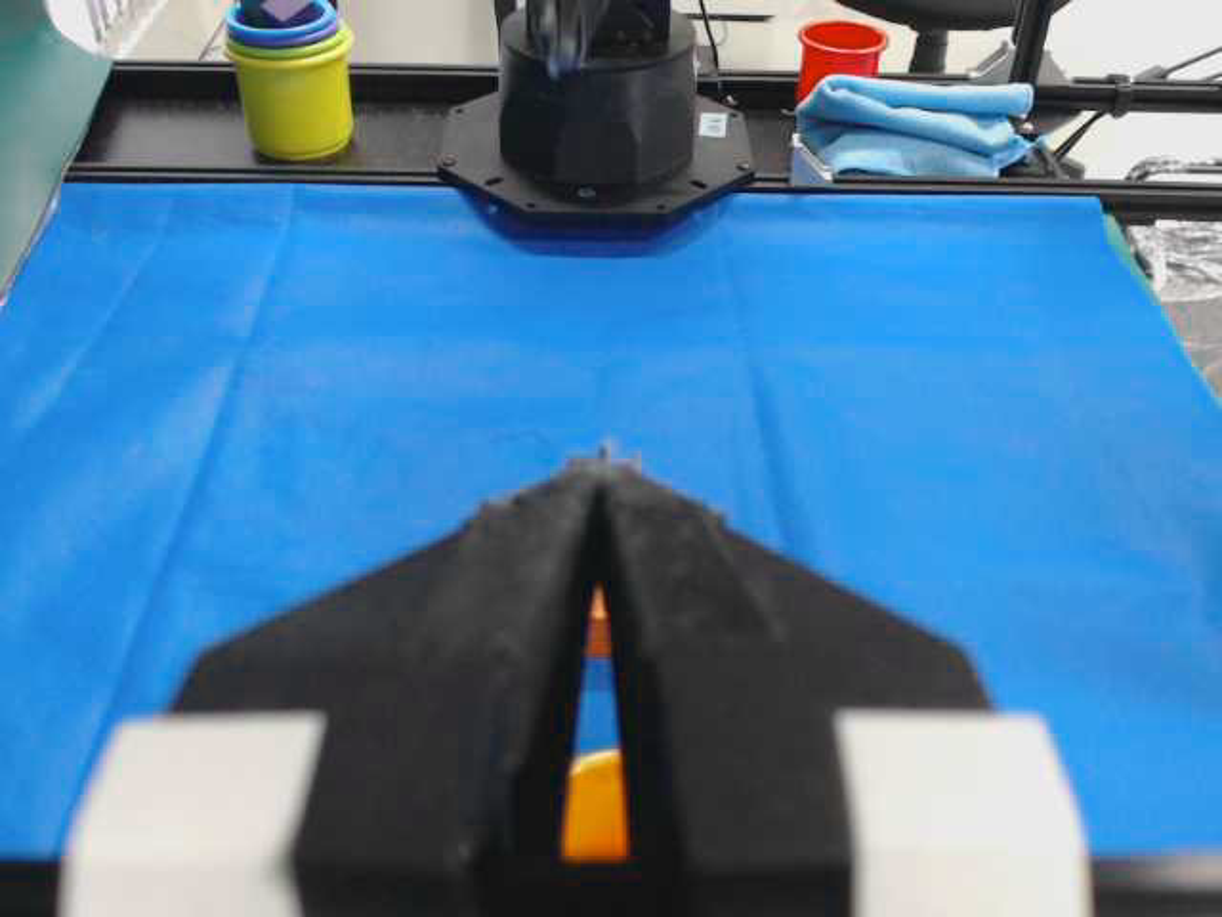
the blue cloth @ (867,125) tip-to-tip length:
15.8 centimeters
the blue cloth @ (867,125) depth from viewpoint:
89.7 centimeters
